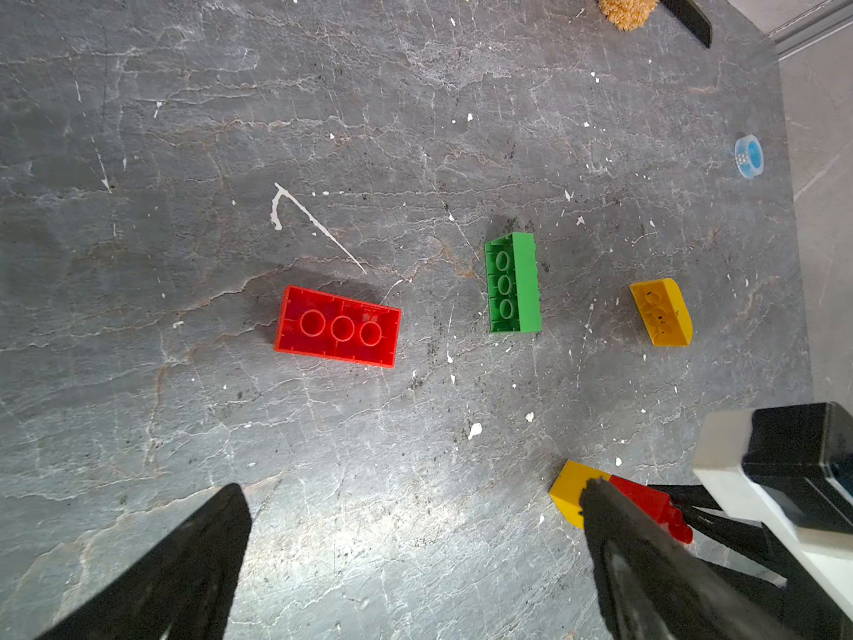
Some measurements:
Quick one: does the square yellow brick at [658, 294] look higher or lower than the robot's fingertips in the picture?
In the picture, the square yellow brick at [658, 294] appears higher than the robot's fingertips.

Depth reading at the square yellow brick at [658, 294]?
Looking through the camera, the square yellow brick at [658, 294] is about 330mm away.

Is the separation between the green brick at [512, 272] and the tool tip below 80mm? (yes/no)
no

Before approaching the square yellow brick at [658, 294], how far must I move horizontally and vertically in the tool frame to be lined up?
In the gripper frame, pointing the fingers straight at the square yellow brick at [658, 294] calls for a shift of 223mm to the right and 52mm down.

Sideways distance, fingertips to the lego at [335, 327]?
I need to move sideways to line up with the lego at [335, 327], and the move is 44mm to the left.

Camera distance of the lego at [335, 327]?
Along the camera's viewing axis, the lego at [335, 327] is 194mm out.

